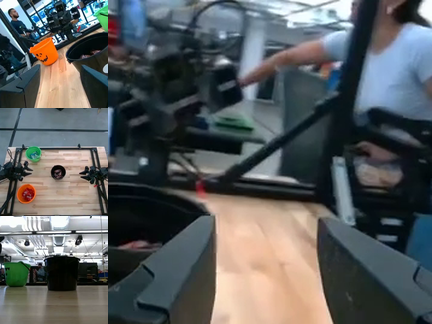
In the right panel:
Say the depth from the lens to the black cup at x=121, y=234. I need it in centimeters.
~39.5 centimeters
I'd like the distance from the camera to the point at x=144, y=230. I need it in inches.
~15.8 inches
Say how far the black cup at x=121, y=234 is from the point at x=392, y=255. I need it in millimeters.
~365 millimeters
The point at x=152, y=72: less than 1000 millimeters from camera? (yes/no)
yes
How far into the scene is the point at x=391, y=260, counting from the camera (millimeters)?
~80 millimeters
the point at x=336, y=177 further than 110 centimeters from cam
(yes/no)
no
